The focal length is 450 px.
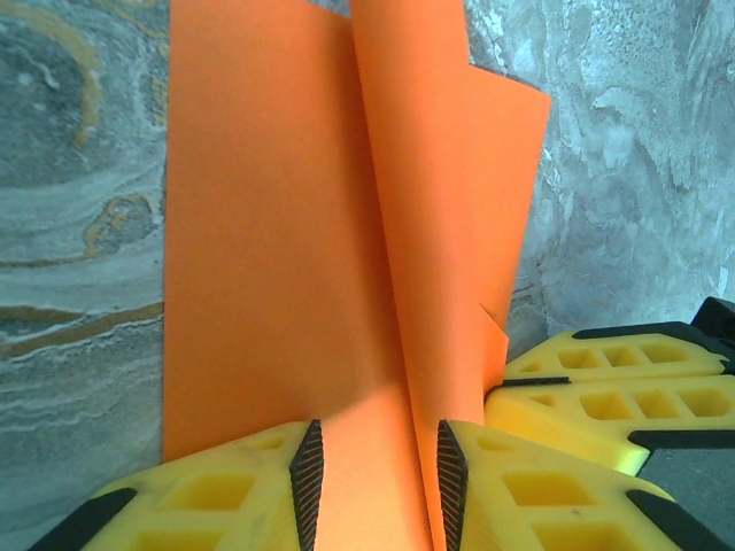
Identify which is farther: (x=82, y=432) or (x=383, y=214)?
(x=383, y=214)

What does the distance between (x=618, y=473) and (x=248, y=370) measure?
0.06 metres

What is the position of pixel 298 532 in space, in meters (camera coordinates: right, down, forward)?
(-0.012, 0.040, 0.070)

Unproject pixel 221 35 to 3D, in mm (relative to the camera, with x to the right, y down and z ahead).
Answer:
(-22, -35, 65)

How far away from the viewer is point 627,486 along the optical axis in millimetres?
62

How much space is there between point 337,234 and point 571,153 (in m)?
0.09

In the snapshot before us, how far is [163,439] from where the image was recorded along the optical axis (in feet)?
0.24

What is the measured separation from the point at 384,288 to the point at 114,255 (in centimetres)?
5.1

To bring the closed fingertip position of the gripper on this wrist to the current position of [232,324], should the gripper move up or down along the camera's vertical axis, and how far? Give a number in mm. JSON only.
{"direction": "up", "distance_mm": 27}

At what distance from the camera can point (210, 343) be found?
75mm

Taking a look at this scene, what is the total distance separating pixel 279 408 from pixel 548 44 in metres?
0.11

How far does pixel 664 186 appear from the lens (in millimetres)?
199

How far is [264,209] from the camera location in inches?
2.94

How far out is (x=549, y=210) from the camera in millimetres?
138

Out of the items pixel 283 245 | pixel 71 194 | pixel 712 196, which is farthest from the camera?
pixel 712 196

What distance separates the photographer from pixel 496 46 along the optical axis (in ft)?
0.34

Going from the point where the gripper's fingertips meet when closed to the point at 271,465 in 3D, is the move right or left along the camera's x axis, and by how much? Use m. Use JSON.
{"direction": "left", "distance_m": 0.017}

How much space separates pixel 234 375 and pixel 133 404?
16 mm

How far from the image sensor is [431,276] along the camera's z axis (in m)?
0.09

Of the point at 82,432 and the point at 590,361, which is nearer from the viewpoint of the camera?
the point at 82,432

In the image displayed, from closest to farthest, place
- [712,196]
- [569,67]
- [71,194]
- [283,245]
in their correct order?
[71,194]
[283,245]
[569,67]
[712,196]

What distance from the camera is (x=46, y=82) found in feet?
0.17

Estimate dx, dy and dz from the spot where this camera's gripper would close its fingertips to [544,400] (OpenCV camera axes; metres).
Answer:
(0.045, -0.002, 0.027)

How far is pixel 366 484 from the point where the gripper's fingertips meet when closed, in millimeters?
20

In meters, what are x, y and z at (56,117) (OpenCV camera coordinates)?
(-0.039, -0.019, 0.055)

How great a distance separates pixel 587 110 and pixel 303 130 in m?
0.10

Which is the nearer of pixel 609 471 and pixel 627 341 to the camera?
pixel 609 471
